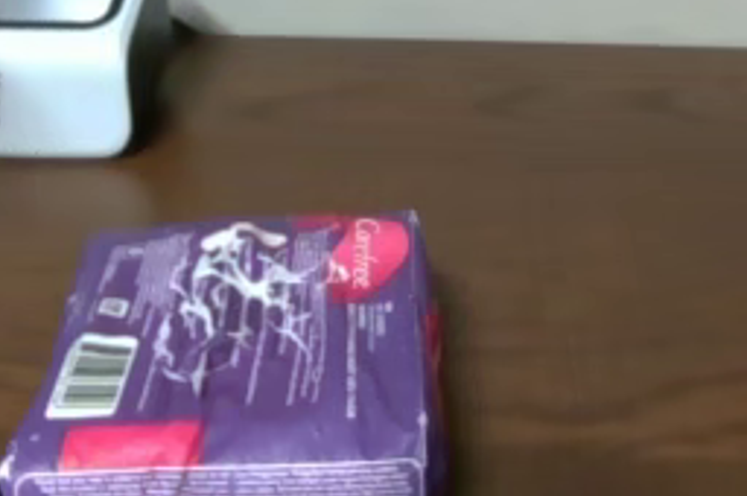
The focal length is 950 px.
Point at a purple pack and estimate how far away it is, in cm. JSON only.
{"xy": [223, 465], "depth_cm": 24.3}
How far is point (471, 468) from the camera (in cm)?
31.1
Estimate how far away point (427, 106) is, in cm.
53.0
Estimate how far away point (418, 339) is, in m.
0.28
